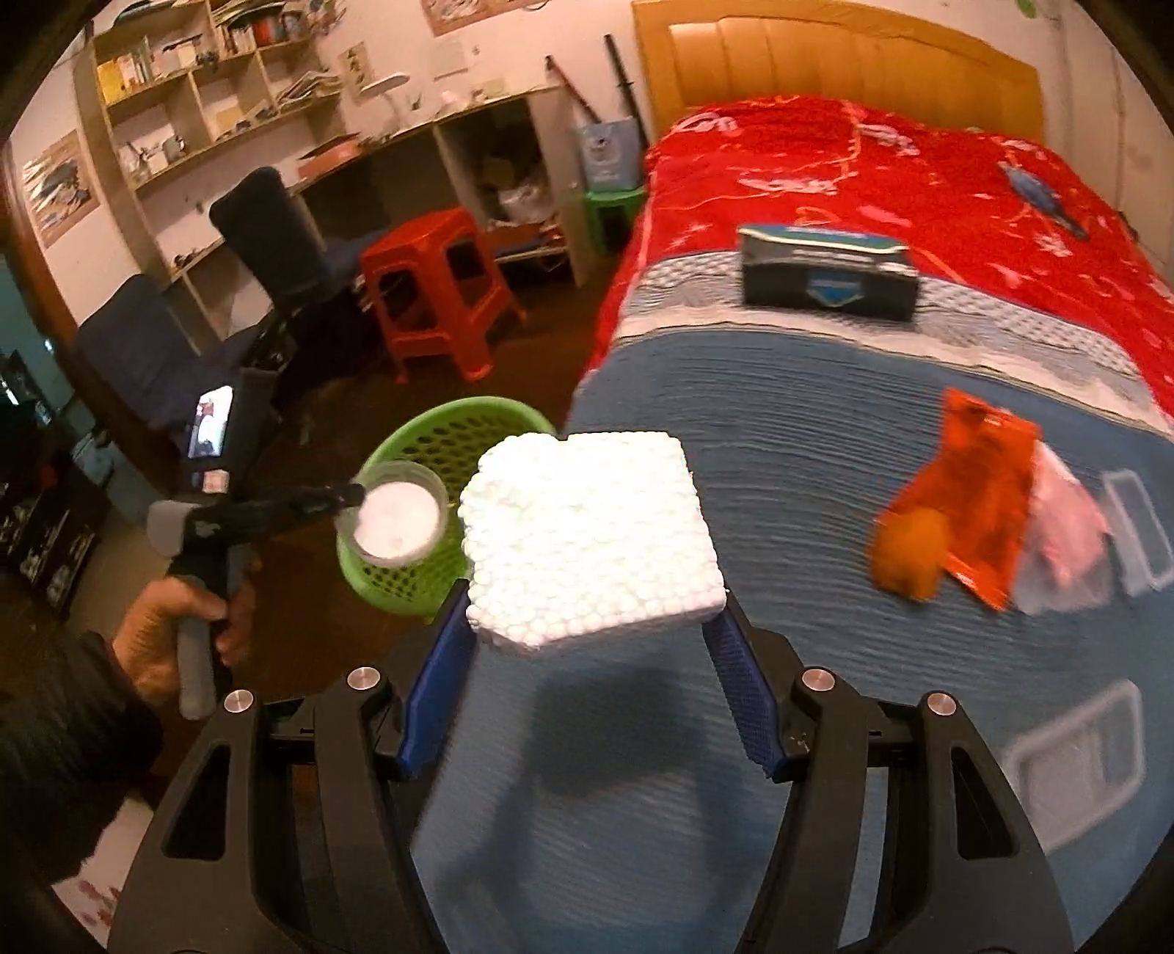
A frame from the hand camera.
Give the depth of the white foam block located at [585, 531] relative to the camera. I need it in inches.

4.3

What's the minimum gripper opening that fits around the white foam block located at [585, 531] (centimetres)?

6.0

